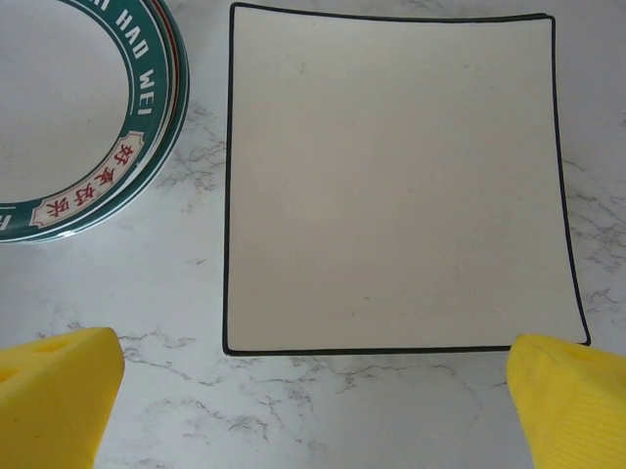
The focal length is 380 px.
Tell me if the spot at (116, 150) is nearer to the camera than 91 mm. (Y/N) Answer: N.
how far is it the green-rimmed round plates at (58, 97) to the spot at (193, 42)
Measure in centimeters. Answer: ~9.6 cm.
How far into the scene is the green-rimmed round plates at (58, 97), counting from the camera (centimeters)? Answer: ~23.2 cm.
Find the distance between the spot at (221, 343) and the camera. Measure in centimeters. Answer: ~24.8 cm.
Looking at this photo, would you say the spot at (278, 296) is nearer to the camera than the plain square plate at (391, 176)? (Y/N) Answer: Y.
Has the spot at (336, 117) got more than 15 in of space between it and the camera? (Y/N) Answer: N.
